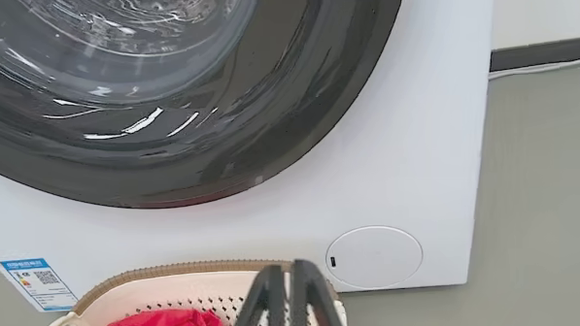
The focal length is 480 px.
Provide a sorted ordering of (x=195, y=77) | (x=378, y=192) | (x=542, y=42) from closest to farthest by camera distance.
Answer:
(x=195, y=77) → (x=378, y=192) → (x=542, y=42)

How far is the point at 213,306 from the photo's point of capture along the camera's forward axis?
0.534m

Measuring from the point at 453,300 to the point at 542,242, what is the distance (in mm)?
147

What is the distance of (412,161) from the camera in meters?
0.458

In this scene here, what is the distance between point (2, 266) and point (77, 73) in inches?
13.30

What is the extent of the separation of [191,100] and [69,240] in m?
0.278

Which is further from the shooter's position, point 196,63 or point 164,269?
point 164,269

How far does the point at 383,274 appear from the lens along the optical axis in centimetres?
57.0

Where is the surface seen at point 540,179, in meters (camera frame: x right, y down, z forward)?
(0.364, 0.025, 0.693)

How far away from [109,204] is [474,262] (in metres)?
0.453

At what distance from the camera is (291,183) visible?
0.484m

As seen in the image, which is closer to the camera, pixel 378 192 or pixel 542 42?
pixel 378 192

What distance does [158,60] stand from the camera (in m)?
0.433

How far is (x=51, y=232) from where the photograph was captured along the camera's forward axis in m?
0.558

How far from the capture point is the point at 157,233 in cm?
54.6

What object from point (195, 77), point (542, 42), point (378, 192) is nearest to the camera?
point (195, 77)

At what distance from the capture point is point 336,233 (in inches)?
20.83

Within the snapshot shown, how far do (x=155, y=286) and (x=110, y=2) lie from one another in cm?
30.1

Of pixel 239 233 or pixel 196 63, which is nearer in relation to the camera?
pixel 196 63

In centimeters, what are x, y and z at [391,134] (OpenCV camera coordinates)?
(9.3, -2.6, 44.0)

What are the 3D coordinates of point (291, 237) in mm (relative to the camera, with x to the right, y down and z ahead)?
(2, 85, 537)

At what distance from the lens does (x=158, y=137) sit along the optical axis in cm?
43.6

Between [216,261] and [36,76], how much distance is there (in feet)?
0.854
